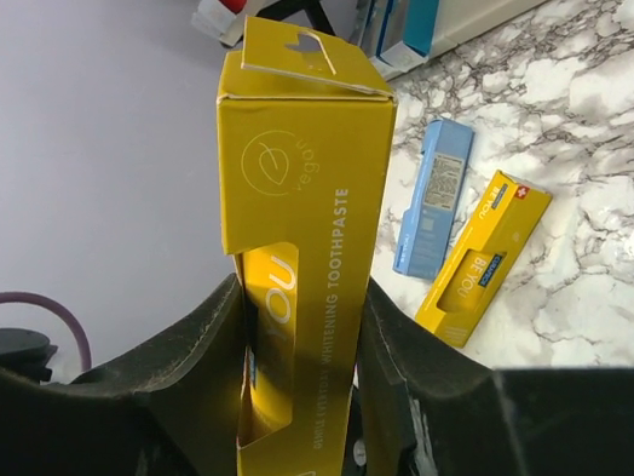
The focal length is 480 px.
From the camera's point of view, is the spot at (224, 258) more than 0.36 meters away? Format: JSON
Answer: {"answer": true}
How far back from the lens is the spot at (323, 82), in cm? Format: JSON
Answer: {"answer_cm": 9.0}
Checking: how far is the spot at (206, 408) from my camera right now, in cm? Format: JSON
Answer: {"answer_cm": 8.3}
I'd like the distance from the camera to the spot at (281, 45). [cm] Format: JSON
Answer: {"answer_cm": 10.4}
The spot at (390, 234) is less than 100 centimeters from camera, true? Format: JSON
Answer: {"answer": true}
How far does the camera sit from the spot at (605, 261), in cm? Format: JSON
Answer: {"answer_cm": 32.7}
